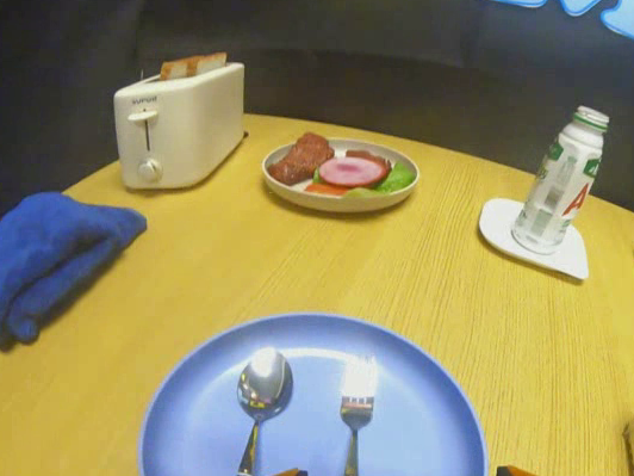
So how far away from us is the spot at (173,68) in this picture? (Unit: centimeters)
The depth is 48.2 cm.

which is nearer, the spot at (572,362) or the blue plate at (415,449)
The blue plate at (415,449).

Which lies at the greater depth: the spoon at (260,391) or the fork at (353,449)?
The spoon sits farther back.

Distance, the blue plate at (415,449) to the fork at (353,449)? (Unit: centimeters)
Around 3.9 cm.

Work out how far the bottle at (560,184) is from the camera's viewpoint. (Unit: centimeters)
Maybe 35.6 cm.

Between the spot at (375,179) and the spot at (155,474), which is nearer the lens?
Looks like the spot at (155,474).

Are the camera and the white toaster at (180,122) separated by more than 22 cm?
Yes

